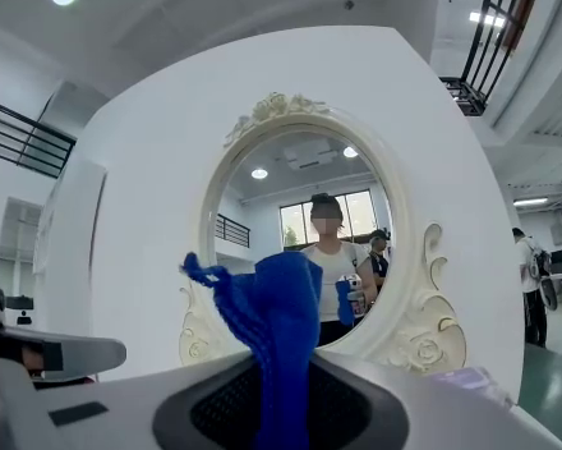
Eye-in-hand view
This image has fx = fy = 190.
**Give the depth of the surface at (x=217, y=379) relative to the camera.**
~59 millimeters

**Which one is closer to the lens, the surface at (x=406, y=299) or the surface at (x=227, y=297), in this image?**
The surface at (x=227, y=297)

**Give me the range from the camera to the surface at (x=414, y=141).**
~381 millimeters

